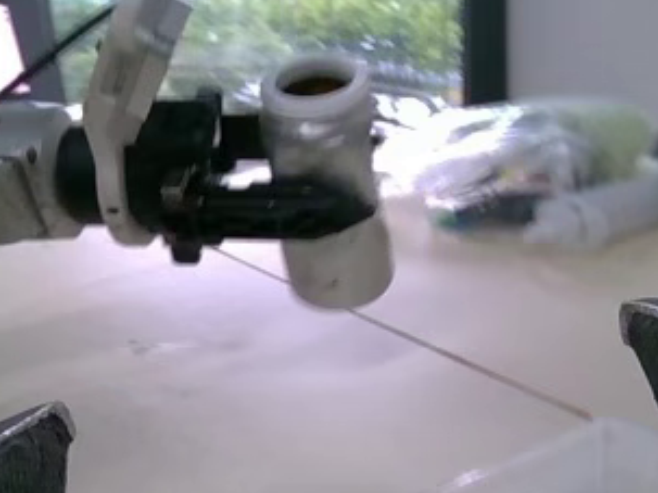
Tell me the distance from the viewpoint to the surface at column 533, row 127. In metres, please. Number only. 0.623
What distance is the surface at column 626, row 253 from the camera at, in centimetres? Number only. 57.4
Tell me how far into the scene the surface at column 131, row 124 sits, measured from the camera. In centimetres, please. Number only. 34.7
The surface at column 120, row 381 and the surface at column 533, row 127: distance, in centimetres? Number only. 35.2
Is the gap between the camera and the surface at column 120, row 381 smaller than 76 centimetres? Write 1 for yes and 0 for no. 1
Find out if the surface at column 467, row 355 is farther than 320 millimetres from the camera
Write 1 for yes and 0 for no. 1
